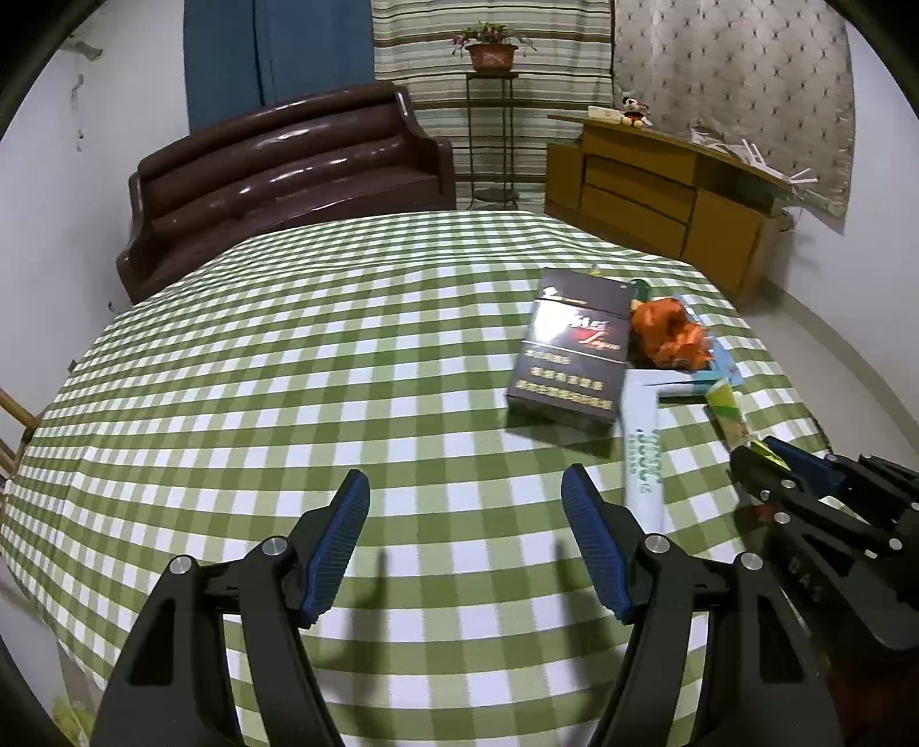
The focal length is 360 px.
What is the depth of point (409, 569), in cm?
13.3
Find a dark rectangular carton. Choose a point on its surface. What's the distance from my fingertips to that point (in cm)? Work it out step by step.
Where the fingertips would meet: at (464, 481), depth ≈ 13.1 cm
Dark rectangular carton: at (568, 359), depth ≈ 17.2 cm
Forward = object depth − fingertip depth = 17.2 − 13.1 = 4.1 cm
Right of the fingertips ≈ 5.2 cm
Down from the fingertips ≈ -5.0 cm
Straight-line distance = √(forward² + right² + down²) = √(4.1² + 5.2² + (-5.0)²) = 8.3 cm
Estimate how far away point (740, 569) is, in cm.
6.1
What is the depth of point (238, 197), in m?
1.433
